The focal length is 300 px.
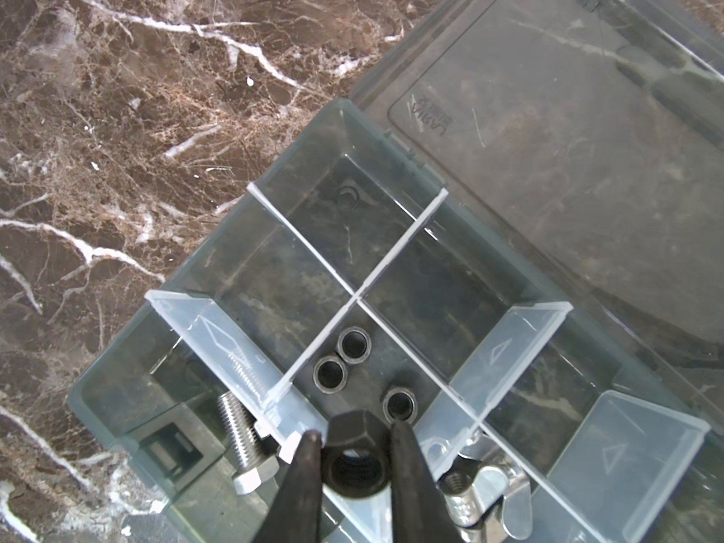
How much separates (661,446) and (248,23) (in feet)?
1.091

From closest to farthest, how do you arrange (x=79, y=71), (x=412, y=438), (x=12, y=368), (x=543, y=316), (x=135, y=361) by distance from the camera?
1. (x=412, y=438)
2. (x=543, y=316)
3. (x=135, y=361)
4. (x=12, y=368)
5. (x=79, y=71)

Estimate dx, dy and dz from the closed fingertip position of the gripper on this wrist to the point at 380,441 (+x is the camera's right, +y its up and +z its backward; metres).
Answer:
(0.008, 0.004, 0.008)

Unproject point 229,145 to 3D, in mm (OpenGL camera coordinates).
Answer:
(-92, 82, -209)

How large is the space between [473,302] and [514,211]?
0.203 ft

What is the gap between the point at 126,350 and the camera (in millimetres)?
157

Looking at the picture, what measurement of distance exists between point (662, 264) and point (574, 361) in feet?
0.272

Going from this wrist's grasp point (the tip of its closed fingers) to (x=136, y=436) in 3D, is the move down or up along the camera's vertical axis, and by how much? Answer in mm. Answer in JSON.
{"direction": "down", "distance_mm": 26}

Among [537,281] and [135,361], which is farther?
[135,361]

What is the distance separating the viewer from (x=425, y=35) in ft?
0.704

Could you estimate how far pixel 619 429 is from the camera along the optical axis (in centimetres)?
15.8

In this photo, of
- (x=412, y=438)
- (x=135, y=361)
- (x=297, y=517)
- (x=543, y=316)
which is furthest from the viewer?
(x=135, y=361)

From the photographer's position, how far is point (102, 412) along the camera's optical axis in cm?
14.9

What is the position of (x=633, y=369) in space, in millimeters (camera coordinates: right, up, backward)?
(127, -43, -144)

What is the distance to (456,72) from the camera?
21.1cm

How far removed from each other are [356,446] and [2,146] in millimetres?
312

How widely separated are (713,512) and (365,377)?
0.689 ft

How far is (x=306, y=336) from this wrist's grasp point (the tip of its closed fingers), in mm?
104

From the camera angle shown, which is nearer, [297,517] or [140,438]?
[297,517]

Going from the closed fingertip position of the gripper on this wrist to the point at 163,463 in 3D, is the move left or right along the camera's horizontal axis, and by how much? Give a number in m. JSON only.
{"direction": "left", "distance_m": 0.094}

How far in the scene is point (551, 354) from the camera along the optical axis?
18.8 centimetres

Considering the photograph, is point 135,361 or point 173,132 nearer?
point 135,361

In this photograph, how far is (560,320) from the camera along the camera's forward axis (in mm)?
135

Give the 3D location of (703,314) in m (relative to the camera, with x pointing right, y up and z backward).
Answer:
(0.210, -0.025, -0.190)

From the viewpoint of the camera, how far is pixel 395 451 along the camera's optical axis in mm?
82

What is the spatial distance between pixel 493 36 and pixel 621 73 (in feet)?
0.291

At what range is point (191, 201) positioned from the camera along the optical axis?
0.673ft
